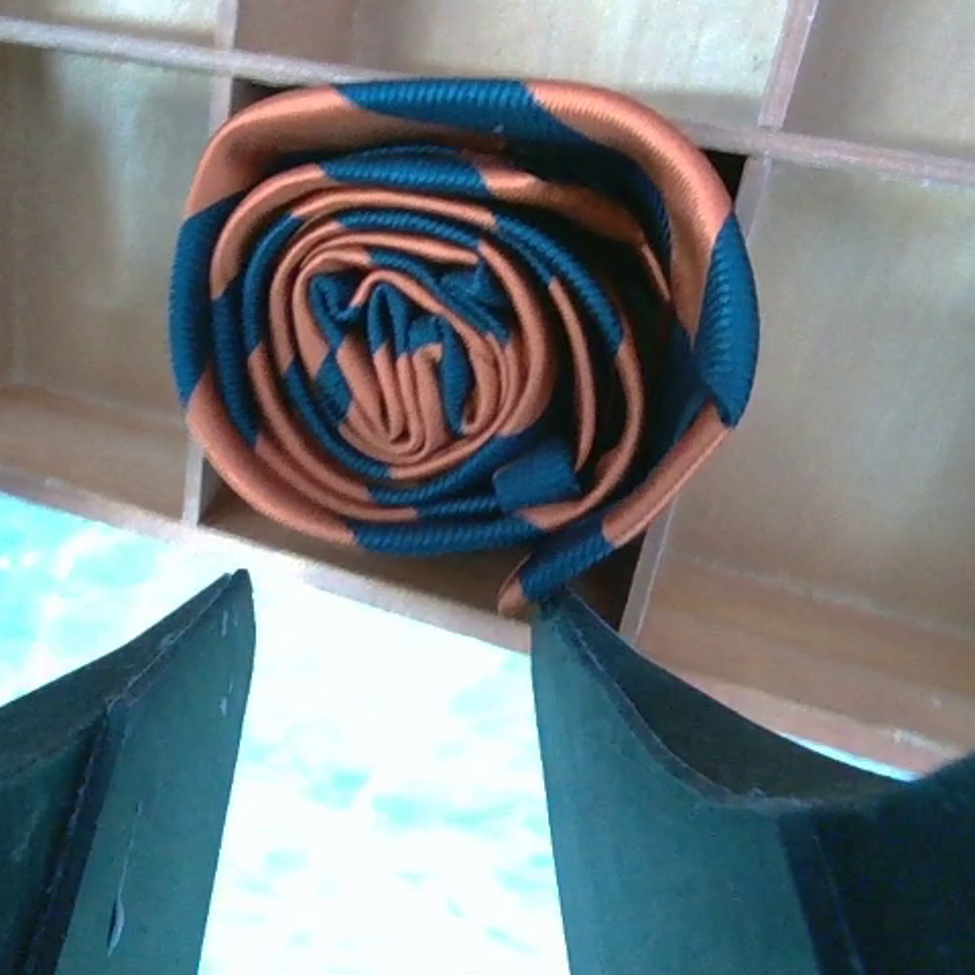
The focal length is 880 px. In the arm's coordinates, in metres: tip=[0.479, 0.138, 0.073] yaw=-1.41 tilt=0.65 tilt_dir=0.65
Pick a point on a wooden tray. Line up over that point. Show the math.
Wooden tray: at (947, 573)
Spot straight below the gripper: (403, 578)
Error right in the picture ≈ 0.094 m
Error up in the picture ≈ -0.006 m
Picture right, in the arm's axes = (cos(yaw), sin(yaw)) = (cos(-1.41), sin(-1.41)) = (0.160, -0.987)
Picture up, in the arm's axes = (-sin(yaw), cos(yaw)) = (0.987, 0.160)
Move = error right × picture right + error up × picture up = 0.094 × (0.160, -0.987) + (-0.006) × (0.987, 0.160) = (0.009, -0.094) m
Target = tip + move = (0.479, 0.138) + (0.009, -0.094) = (0.488, 0.044) m
Length of the move = √(0.009² + (-0.094)²) = 0.094 m
Lined up before moving (within 0.02 m)? 0.094 ≥ 0.02, so no
